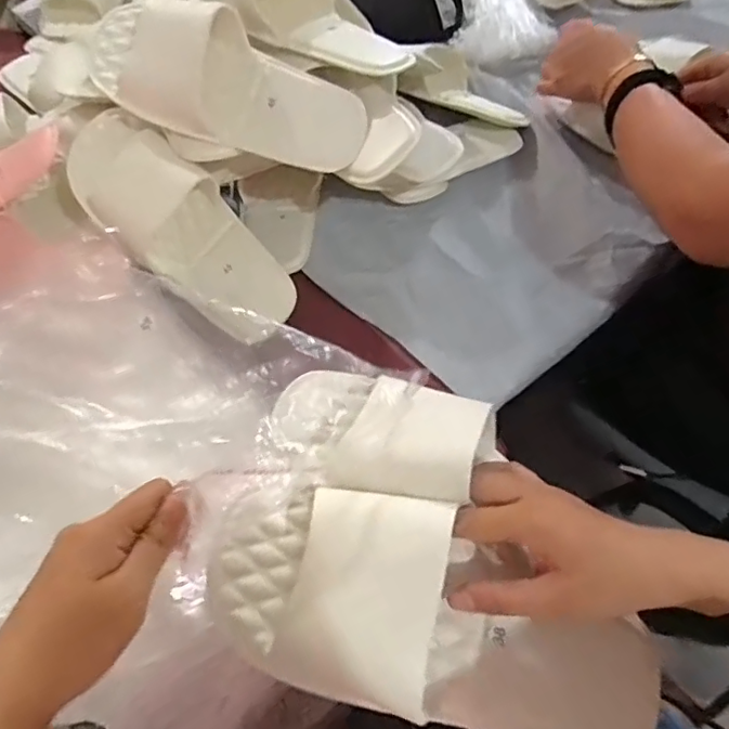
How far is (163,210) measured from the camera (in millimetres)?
578

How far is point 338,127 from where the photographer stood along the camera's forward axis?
57.4cm

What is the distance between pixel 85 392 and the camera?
49.6cm

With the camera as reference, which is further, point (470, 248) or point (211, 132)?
point (470, 248)

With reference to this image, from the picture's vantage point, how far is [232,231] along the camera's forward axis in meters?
0.597

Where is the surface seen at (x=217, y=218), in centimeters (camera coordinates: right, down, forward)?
(-14.6, -14.4, 59.6)

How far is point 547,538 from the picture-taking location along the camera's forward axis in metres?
0.335

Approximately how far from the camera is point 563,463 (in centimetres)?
73.3

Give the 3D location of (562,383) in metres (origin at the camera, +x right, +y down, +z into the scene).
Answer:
(0.242, 0.024, 0.746)

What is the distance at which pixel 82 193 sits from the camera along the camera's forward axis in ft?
1.912

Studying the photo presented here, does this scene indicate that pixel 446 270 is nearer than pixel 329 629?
No

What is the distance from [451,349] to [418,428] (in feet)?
0.734

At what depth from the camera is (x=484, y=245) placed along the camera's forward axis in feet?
2.115

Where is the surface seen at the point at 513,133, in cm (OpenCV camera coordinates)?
(16.8, -25.9, 68.6)

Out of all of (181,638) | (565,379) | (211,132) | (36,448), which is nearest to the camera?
(181,638)

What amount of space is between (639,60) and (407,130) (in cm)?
24.8

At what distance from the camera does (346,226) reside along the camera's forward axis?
2.184 ft

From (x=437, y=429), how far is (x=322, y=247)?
323 mm

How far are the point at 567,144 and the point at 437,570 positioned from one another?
0.555 meters

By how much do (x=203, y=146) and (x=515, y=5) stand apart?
0.498m

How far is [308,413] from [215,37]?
1.183ft

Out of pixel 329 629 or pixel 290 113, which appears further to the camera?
pixel 290 113

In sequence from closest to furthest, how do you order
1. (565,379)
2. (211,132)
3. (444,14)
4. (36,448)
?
(36,448)
(211,132)
(565,379)
(444,14)
